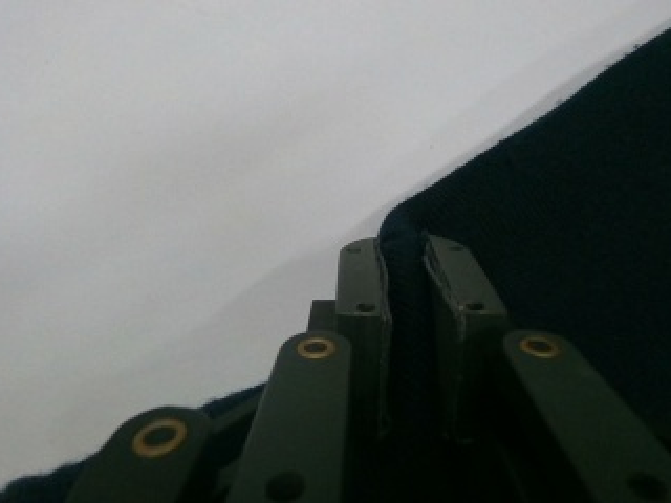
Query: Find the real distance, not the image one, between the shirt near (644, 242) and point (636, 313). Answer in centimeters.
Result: Approx. 2.3 centimeters
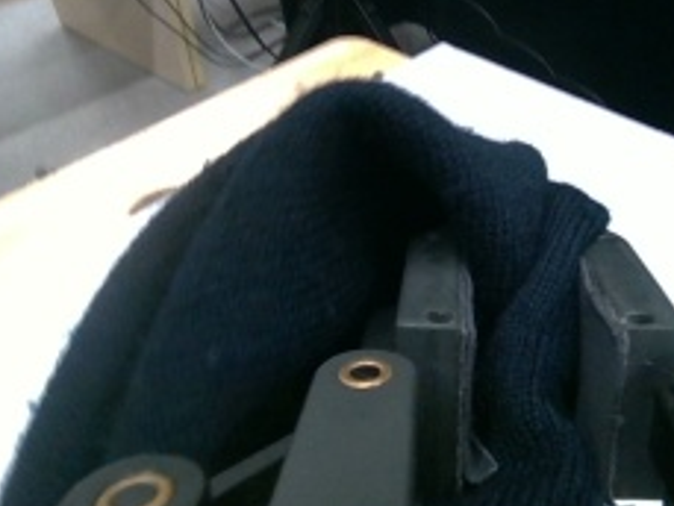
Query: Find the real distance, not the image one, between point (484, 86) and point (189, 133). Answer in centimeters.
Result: Approx. 21.2 centimeters
